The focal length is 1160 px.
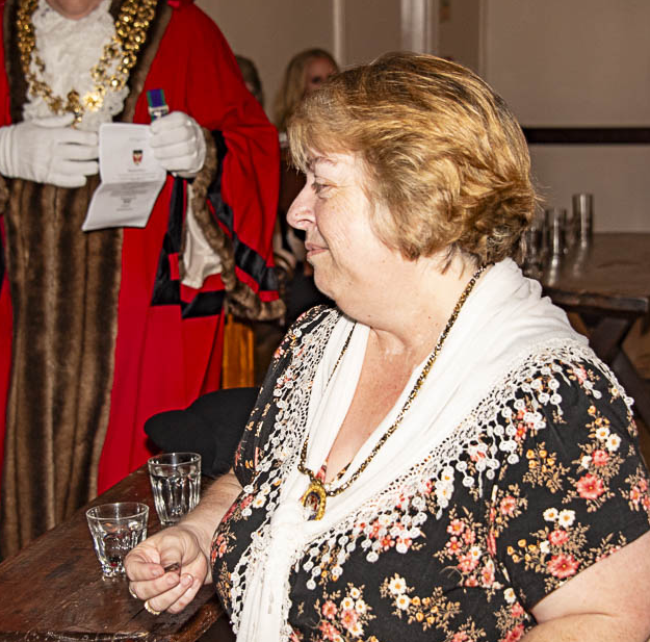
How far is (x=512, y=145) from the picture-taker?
1.40m

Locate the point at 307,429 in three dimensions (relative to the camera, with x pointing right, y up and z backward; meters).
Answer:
(-0.02, -0.15, -1.55)

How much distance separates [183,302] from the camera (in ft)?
9.25

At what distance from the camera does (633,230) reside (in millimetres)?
9078

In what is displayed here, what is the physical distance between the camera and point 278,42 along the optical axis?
5.68 metres

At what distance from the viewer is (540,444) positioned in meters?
1.26

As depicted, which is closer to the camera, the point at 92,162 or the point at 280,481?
the point at 280,481

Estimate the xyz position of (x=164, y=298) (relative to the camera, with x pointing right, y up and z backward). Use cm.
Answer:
(-39, 6, -279)

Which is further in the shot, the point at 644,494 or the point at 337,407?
the point at 337,407

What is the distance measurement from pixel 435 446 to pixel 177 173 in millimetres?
1579

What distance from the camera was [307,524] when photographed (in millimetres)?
1415

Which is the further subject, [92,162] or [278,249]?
[278,249]

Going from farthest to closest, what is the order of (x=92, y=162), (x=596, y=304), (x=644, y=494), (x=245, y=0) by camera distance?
(x=245, y=0)
(x=596, y=304)
(x=92, y=162)
(x=644, y=494)

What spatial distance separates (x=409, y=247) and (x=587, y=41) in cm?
806

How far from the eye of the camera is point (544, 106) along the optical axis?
916 cm

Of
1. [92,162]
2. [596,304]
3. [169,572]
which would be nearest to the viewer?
[169,572]

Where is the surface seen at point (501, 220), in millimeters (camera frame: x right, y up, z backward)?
(217, 124, -1428)

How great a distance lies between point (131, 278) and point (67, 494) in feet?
1.78

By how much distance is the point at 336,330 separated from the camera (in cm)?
165

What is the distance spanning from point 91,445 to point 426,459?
1.57 m

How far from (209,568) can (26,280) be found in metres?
1.37

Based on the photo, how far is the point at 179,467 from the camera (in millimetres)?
1744

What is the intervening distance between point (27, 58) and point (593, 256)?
2933mm
